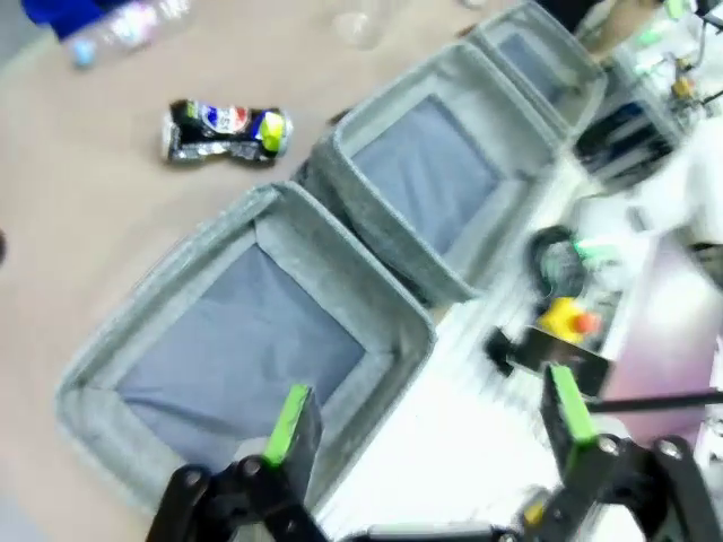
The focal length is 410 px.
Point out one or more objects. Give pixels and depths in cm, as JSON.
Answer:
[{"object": "black can", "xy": [225, 129], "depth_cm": 37.9}]

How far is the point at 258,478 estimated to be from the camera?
9.4 cm

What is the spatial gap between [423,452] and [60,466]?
48.8 centimetres

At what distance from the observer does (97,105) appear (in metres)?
0.369

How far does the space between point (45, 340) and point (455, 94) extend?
1.944 feet

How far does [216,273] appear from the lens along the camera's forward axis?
380 mm

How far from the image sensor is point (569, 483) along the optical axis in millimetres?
77

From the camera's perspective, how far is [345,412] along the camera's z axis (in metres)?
0.400

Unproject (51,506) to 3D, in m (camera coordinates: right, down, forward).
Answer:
(-0.294, 0.217, 0.259)

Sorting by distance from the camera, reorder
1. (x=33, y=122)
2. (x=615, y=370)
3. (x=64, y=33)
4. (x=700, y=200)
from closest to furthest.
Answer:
(x=33, y=122) < (x=64, y=33) < (x=700, y=200) < (x=615, y=370)

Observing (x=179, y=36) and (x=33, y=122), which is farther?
(x=179, y=36)

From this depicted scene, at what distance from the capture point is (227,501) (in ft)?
0.295

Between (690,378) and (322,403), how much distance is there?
900 millimetres

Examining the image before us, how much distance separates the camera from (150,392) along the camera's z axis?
0.329 m

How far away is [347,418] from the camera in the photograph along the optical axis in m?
0.399

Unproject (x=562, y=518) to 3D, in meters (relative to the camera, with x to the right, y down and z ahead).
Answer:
(0.042, 0.050, 0.067)

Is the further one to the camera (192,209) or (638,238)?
(638,238)

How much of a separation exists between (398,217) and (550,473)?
61.5 centimetres
